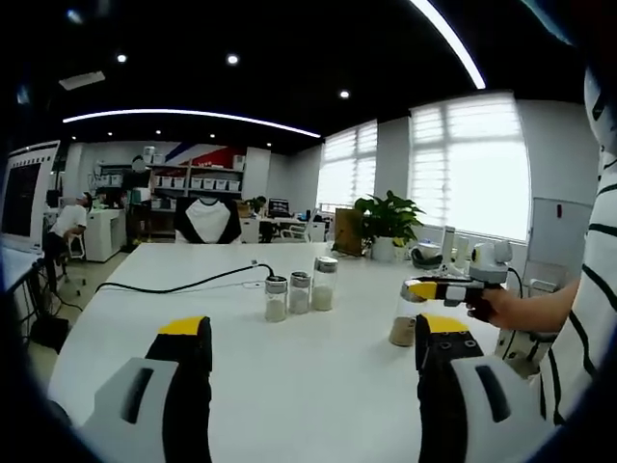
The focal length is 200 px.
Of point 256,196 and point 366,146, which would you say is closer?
point 366,146

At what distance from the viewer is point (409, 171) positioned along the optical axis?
252.5 centimetres

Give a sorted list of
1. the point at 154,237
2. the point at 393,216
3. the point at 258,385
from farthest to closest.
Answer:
the point at 154,237, the point at 393,216, the point at 258,385

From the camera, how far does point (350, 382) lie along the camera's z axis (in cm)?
22.5

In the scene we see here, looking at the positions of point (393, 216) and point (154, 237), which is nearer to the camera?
point (393, 216)

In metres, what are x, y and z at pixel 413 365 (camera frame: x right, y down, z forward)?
(0.163, 0.226, 0.252)

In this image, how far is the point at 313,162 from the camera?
4.693m

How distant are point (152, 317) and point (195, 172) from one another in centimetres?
501.0

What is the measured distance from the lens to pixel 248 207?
2945 mm

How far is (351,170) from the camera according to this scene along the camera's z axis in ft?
11.933

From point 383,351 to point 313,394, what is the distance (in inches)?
6.15

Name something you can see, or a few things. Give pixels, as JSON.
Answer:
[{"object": "black cable", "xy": [172, 290]}]

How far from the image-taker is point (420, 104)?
2.214 meters

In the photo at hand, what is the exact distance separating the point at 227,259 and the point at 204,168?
4.491 metres

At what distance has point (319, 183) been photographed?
446.8 centimetres

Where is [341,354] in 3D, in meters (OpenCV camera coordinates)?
(0.045, 0.210, 0.292)

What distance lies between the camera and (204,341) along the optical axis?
8.5 centimetres

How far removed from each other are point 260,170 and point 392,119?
141.36 inches
